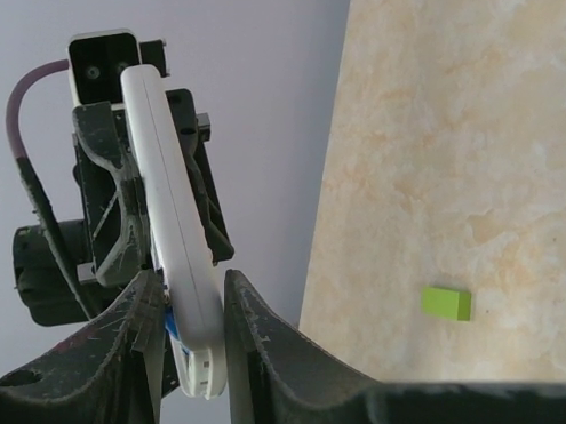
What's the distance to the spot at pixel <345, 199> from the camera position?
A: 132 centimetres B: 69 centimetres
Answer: B
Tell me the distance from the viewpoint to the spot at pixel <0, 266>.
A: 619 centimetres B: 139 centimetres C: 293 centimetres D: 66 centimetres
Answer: D
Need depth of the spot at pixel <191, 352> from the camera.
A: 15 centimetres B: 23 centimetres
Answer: A
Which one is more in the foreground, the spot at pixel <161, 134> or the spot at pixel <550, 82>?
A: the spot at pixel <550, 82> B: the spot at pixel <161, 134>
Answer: B
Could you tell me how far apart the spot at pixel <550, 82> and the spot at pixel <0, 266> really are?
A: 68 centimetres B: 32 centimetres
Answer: A
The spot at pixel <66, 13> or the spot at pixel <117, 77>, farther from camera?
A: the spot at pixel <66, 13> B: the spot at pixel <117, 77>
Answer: A
